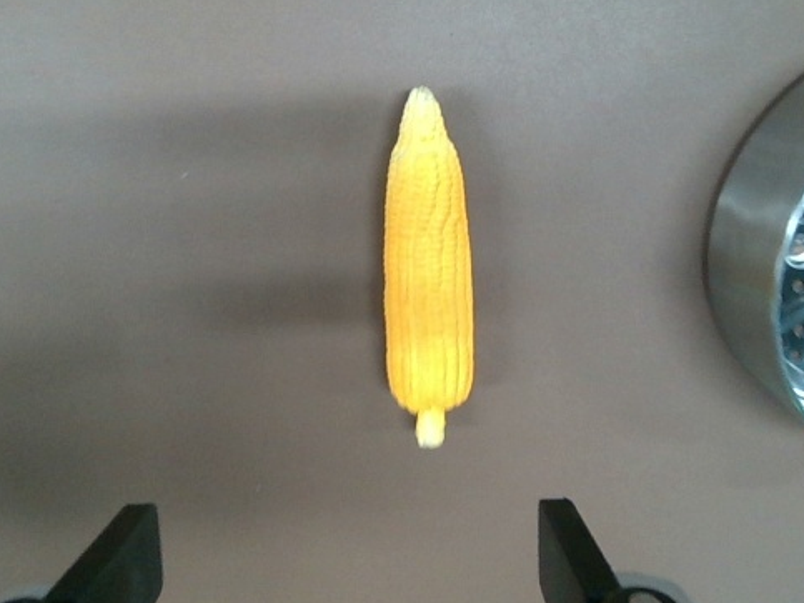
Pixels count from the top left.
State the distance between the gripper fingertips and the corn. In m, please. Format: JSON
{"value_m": 0.191}
